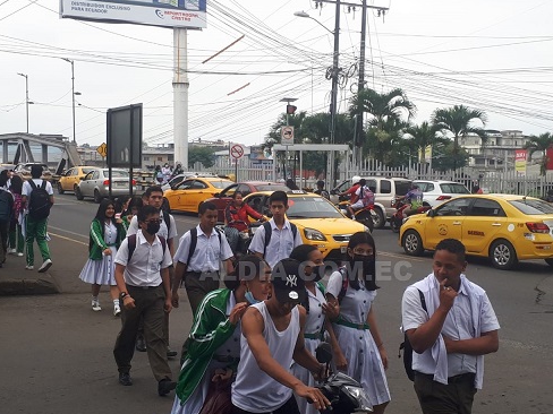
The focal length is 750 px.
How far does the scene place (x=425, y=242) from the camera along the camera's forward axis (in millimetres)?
16567

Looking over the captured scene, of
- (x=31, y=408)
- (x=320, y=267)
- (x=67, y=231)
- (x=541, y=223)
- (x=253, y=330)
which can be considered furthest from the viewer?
(x=67, y=231)

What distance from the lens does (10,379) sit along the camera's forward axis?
728cm

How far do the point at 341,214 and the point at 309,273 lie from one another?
11085 millimetres

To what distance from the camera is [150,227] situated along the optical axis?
23.0 feet

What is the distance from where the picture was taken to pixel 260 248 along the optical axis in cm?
803

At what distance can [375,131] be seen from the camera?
35980 millimetres

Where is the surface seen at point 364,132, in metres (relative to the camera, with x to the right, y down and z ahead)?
(4.30, -3.64, 36.62)

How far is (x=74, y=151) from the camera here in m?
44.4

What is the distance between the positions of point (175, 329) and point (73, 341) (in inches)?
50.4

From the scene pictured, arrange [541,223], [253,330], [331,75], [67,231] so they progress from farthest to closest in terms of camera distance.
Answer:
[331,75] > [67,231] > [541,223] > [253,330]

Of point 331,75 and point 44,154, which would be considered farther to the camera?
point 44,154

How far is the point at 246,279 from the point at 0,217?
10070 mm

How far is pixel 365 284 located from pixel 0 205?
403 inches

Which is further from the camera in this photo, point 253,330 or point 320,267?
point 320,267

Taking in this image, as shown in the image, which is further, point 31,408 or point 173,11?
point 173,11

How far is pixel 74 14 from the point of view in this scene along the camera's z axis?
47453 millimetres

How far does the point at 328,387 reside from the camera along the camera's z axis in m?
3.82

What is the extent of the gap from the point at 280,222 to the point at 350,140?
30232 millimetres

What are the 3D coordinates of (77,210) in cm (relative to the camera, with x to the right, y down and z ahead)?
(-751, 15, 2853)

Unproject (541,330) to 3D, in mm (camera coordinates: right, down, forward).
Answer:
(3358, 1575, 9464)

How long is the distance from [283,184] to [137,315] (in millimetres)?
16567

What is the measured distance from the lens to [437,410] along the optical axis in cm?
411
